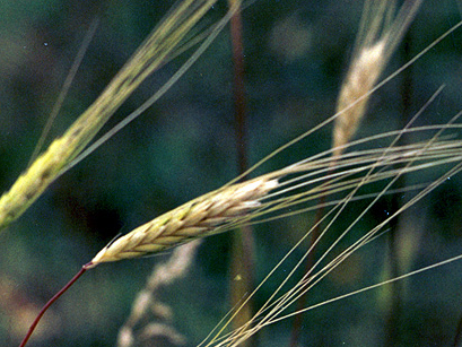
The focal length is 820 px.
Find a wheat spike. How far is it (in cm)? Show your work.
Pixel: (190, 220)
Edges: (93, 261), (276, 184)
Span in pixels = √((276 − 93)² + (261 − 184)²) = 199 px
True span ≈ 4.6 cm
Depth = focal length × true span ÷ span in pixels = 820 × 4.6 ÷ 199 = 19.0 cm
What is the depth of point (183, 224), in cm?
19.0
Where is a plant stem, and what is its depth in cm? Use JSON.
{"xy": [460, 328], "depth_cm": 25.8}
